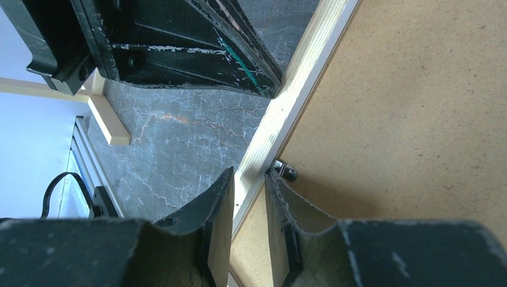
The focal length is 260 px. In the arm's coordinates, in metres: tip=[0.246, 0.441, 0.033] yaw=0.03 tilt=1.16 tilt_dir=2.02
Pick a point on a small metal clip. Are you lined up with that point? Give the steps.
Small metal clip: pixel (286, 170)
Going straight down, the gripper lands at: (256, 173)
Gap right in the image ≈ 0.018 m
Gap up in the image ≈ 0.001 m
Image right, in the arm's axes = (cos(yaw), sin(yaw)) = (cos(0.03), sin(0.03)) = (1.000, 0.030)
Image up, in the arm's axes = (-sin(yaw), cos(yaw)) = (-0.030, 1.000)
Move = gap right × image right + gap up × image up = 0.018 × (1.000, 0.030) + 0.001 × (-0.030, 1.000) = (0.018, 0.002) m
Target = tip + move = (0.246, 0.441) + (0.018, 0.002) = (0.264, 0.443) m
Length of the move = √(0.018² + 0.002²) = 0.018 m
Lined up (within 0.02 m)? 0.018 < 0.02, so yes
